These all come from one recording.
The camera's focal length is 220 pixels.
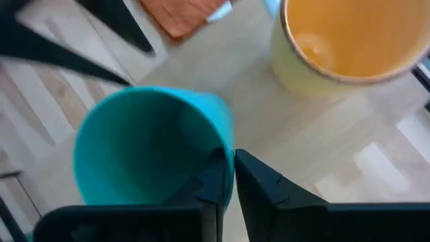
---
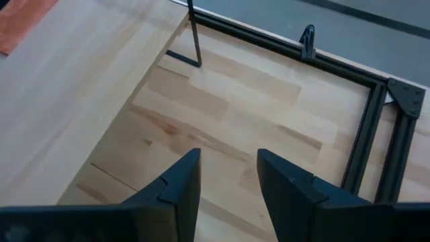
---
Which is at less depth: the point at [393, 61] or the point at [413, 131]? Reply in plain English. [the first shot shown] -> The point at [393, 61] is in front.
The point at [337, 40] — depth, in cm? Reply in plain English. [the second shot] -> Somewhere near 138 cm.
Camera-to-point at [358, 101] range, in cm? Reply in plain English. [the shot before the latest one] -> The point at [358, 101] sits about 22 cm away.
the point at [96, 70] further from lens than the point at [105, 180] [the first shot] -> yes
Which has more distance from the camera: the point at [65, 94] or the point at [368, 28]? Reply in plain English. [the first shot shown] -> The point at [65, 94] is more distant.
